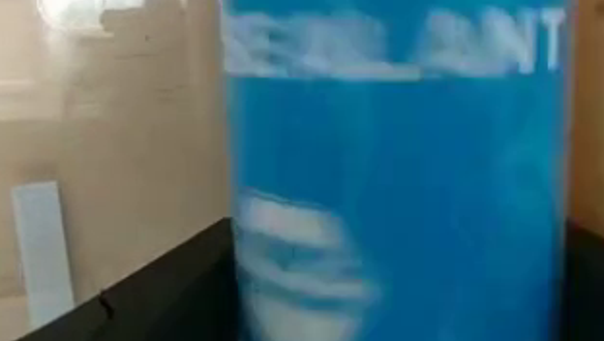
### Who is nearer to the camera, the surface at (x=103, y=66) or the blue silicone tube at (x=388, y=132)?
The nearer one is the blue silicone tube at (x=388, y=132).

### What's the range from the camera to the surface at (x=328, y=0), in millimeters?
Around 68 millimeters.

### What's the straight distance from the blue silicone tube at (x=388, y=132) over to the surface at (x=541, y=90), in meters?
Roughly 0.019 meters in a straight line.

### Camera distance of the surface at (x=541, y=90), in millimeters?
72 millimeters or so.

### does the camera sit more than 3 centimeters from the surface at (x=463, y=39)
Yes.

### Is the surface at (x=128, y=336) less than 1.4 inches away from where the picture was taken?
No.

